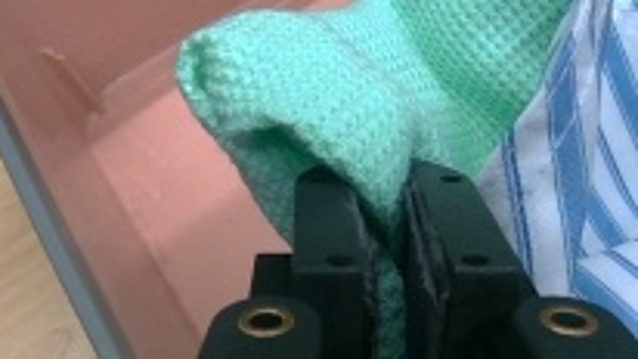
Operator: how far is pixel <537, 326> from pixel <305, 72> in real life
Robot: 57 mm
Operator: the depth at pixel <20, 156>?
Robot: 176 mm
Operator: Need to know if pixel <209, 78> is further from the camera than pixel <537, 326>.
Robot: Yes
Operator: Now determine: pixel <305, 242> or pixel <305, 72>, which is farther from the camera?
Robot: Pixel <305, 72>
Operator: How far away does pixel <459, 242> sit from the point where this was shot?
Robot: 85 mm
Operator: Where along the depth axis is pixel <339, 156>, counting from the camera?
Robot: 103 mm
